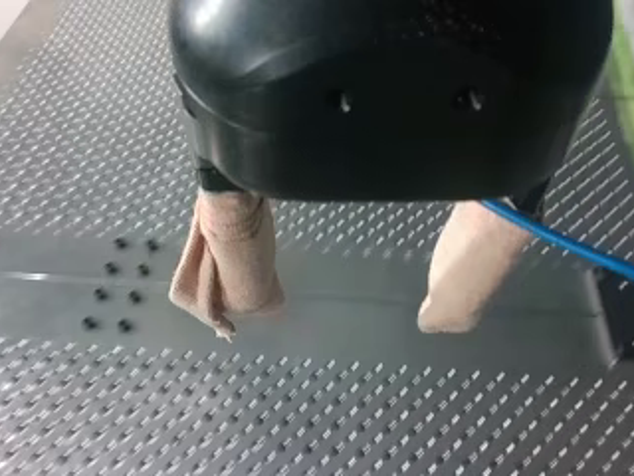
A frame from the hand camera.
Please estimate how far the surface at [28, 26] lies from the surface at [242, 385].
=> 0.64m
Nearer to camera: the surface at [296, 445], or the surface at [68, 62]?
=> The surface at [296, 445]
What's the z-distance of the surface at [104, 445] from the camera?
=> 0.45m
